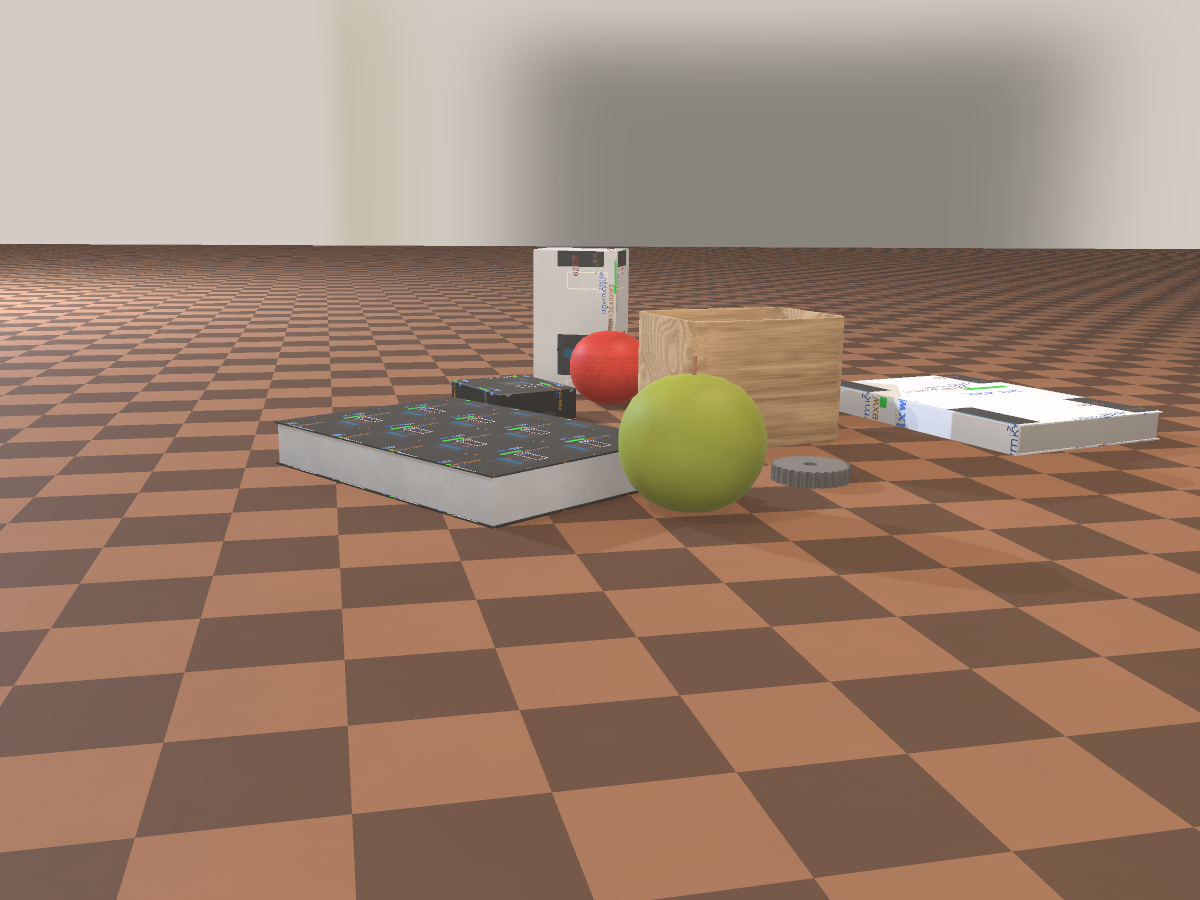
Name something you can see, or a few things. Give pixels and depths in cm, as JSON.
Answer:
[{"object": "book", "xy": [461, 458], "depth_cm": 61.3}]

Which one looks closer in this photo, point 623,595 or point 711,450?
point 623,595

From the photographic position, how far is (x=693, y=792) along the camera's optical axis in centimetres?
31.7

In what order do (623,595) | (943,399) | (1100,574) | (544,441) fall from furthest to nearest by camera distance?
1. (943,399)
2. (544,441)
3. (1100,574)
4. (623,595)

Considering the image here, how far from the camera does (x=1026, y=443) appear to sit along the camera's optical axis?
2.539ft

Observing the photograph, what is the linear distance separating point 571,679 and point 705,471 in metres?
0.206

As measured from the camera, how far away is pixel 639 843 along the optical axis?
0.291m

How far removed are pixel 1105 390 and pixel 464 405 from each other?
25.18 inches

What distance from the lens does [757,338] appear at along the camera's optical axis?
2.516 feet

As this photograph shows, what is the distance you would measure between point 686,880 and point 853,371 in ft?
3.122

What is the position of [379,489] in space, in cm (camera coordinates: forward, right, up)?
(64.6, -12.6, -2.3)

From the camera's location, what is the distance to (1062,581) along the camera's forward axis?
505mm

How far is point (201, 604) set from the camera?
46.3 cm

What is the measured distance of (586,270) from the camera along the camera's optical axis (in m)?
0.982

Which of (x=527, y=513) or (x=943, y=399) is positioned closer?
(x=527, y=513)

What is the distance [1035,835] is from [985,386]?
2.270 feet

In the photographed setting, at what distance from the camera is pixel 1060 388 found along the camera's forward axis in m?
1.076

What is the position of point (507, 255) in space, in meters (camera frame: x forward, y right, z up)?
(4.151, -0.340, 0.714)
